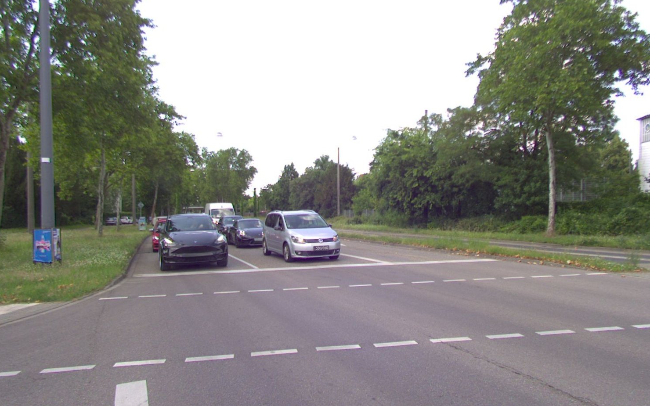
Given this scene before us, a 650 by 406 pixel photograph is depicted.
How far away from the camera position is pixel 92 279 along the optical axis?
984 centimetres

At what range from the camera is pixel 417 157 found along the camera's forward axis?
118 feet

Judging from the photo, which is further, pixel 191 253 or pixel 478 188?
pixel 478 188

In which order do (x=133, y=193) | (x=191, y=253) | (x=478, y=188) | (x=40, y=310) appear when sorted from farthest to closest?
1. (x=133, y=193)
2. (x=478, y=188)
3. (x=191, y=253)
4. (x=40, y=310)

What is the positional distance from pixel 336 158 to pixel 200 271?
55503mm

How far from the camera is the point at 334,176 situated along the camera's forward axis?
6889cm

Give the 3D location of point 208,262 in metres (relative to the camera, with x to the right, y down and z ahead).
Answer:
(-3.29, 1.64, 12.37)

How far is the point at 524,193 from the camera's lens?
28.9m

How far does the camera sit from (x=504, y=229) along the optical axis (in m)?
29.4

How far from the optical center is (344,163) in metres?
72.3

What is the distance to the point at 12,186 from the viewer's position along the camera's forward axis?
45019mm

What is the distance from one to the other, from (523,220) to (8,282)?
2700 centimetres

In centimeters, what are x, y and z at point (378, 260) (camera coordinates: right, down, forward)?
(173, 178, 1393)

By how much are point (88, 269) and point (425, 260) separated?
9.57m

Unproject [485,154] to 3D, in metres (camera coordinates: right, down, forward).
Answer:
(11.41, -3.32, 31.21)

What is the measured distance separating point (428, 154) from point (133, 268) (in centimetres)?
2773

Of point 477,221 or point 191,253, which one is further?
point 477,221

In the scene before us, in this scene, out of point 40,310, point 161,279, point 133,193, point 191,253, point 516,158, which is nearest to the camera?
point 40,310

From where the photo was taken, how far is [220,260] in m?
12.6

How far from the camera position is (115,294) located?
889 cm

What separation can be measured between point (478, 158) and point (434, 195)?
432cm

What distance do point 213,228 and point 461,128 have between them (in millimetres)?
21787

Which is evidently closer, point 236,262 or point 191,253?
point 191,253
